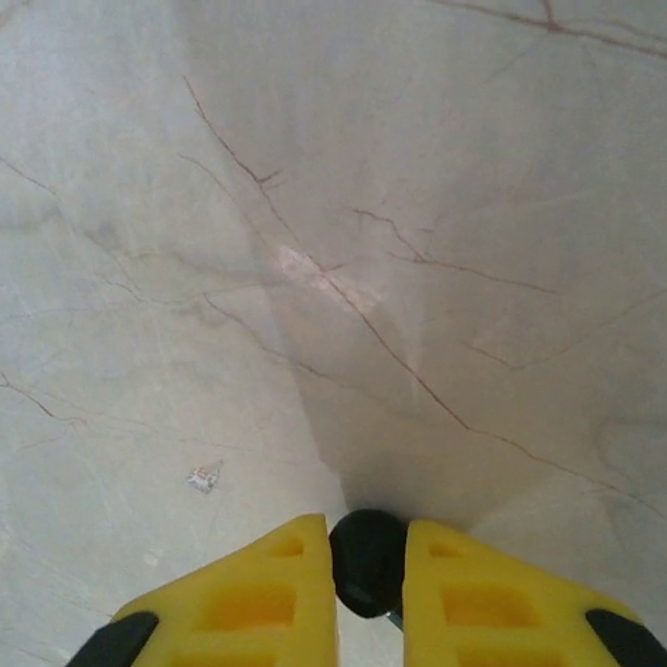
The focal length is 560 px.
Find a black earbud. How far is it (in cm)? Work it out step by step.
Location: (368, 568)
Endpoints: (363, 617), (370, 508)
Span in the image = √((370 − 363)² + (617 − 508)²) = 109 px
True span ≈ 1.7 cm
Distance from the camera = focal length × true span / span in the image = 560 × 1.7 / 109 = 8.7 cm
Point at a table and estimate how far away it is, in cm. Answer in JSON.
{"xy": [479, 213], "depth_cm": 6.7}
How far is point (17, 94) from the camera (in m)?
0.083
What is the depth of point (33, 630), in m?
0.171
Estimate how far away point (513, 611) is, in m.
0.070
